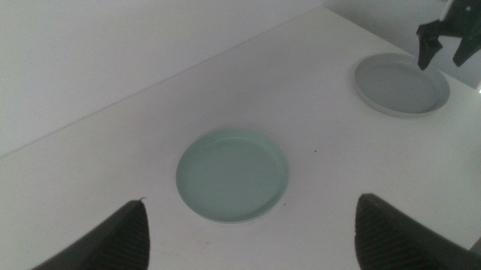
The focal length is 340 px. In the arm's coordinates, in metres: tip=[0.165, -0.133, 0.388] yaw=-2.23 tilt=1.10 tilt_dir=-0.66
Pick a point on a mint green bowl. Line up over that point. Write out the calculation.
Mint green bowl: pixel (231, 176)
Going straight down, the gripper lands: below the image
Offset right in the image ≈ -0.024 m
Offset up in the image ≈ 0.264 m
Image right, in the arm's axes = (cos(yaw), sin(yaw)) = (cos(-2.23), sin(-2.23)) = (-0.612, -0.790)
Image up, in the arm's axes = (-sin(yaw), cos(yaw)) = (0.790, -0.612)
Move = offset right * image right + offset up * image up = -0.024 * (-0.612, -0.790) + 0.264 * (0.790, -0.612) = (0.223, -0.143) m
New position = tip + move = (0.165, -0.133) + (0.223, -0.143) = (0.388, -0.276) m
Length of the move = sqrt(0.223^2 + (-0.143)^2) = 0.265 m
Lined up before moving (within 0.02 m)? 0.265 >= 0.02, so no
